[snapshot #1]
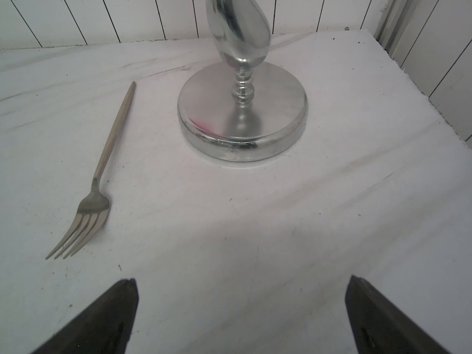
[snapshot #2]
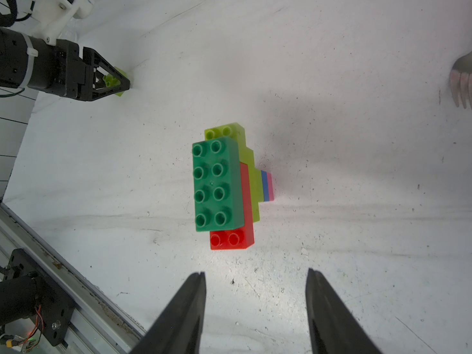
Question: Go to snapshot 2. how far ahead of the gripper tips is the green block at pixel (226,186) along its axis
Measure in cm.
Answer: 7 cm.

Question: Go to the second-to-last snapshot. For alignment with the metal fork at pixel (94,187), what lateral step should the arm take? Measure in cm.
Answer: Left: 14 cm.

